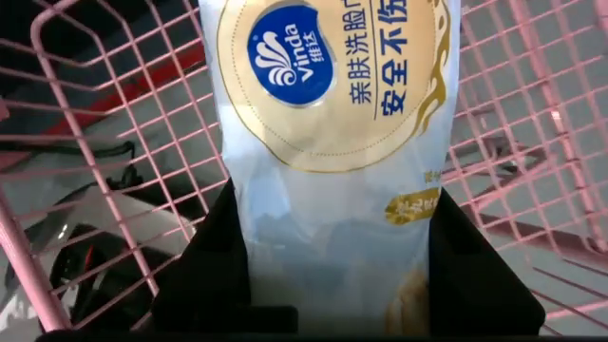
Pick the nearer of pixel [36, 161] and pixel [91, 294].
Pixel [91, 294].

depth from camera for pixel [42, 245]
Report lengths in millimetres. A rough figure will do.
734 mm.

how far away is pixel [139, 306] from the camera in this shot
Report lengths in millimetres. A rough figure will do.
744 mm.

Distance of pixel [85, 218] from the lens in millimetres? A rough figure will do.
708 mm.

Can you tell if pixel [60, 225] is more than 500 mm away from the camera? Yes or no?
Yes.

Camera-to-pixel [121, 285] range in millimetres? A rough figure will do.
743 mm.

